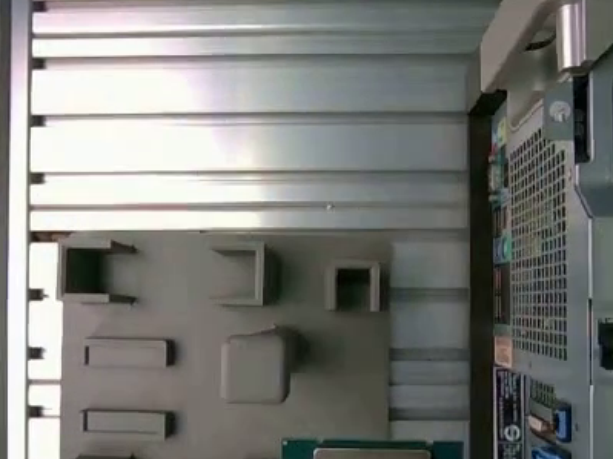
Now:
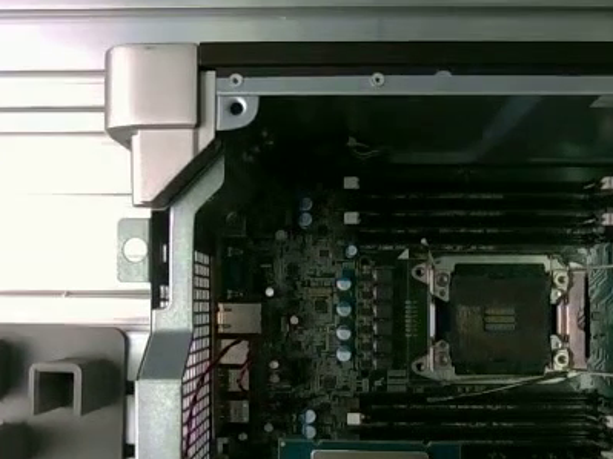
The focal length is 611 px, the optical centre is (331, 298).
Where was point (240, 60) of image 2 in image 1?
out of view
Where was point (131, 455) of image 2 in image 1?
[398, 359]
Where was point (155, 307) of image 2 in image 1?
[579, 162]
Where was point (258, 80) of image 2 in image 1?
out of view
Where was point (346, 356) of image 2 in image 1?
out of view
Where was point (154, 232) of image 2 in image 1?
[575, 95]
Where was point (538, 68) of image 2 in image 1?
out of view
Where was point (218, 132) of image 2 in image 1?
out of view
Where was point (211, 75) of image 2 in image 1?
out of view
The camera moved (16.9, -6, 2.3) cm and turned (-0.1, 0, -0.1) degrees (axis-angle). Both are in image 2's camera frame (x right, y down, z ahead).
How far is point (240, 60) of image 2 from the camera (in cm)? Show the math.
In image 1: out of view, so can't triangulate
Depth by eye: about 21.4 cm
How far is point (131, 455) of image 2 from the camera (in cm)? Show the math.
In image 1: (398, 359)
Lens distortion: small
With the camera's turn undone = (398, 359) rotated by (0.1, 0, 0.1) degrees = (398, 358)
Parallax in x = 398 - 131 = 267 px
Pixels from centre = 398 - 331 = 67 px
Depth = (focal length * move right - pixels from centre * move ahead) / parallax = (611 * 16.9 - 67 * 2.3) / 267 = (10325.9 - 154.1) / 267 = 10171.8 / 267 = 38.1 cm
